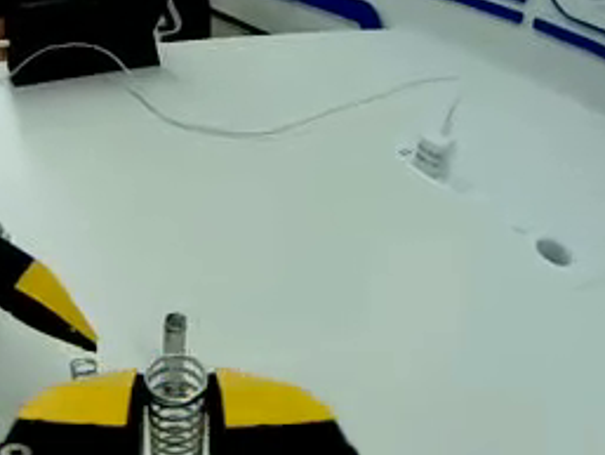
Find the small coiled metal spring and give the pixel.
(x=177, y=413)

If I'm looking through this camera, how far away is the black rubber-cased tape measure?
There isn't a black rubber-cased tape measure in this view.

Depth estimate for the spot at pixel (x=344, y=71), please.
Roughly 794 millimeters.

Give me the direct distance from the spot at pixel (x=60, y=137) to the spot at pixel (x=109, y=130).
~57 millimeters

